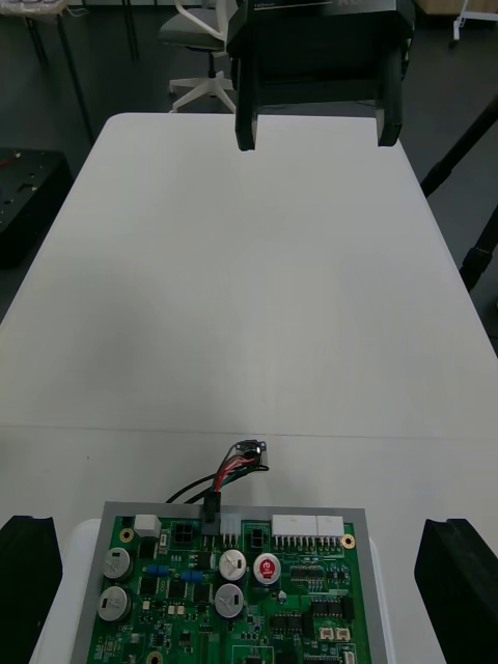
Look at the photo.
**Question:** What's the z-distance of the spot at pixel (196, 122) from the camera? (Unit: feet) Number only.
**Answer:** 3.4

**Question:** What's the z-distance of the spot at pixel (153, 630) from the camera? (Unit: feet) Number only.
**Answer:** 0.8

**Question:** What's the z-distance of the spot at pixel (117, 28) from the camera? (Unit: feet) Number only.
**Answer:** 11.3

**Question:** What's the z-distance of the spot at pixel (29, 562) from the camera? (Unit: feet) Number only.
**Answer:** 0.3

